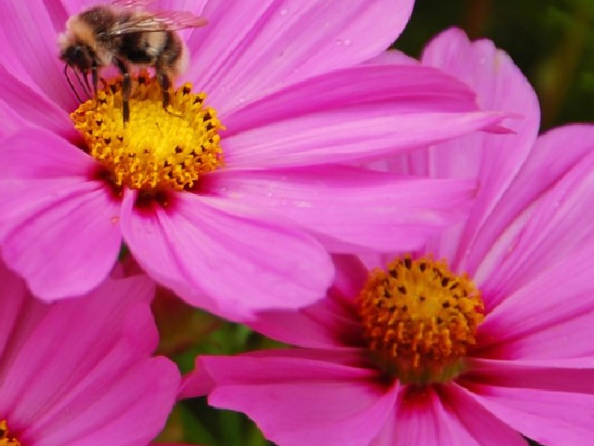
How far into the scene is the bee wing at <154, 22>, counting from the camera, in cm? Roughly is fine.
28 centimetres
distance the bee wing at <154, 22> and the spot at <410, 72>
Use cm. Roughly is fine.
3 centimetres
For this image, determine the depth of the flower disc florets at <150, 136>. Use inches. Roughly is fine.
11 inches
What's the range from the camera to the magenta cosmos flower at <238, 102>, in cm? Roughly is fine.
29 centimetres
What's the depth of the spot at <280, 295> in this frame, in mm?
246 millimetres
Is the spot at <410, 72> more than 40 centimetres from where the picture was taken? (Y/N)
N
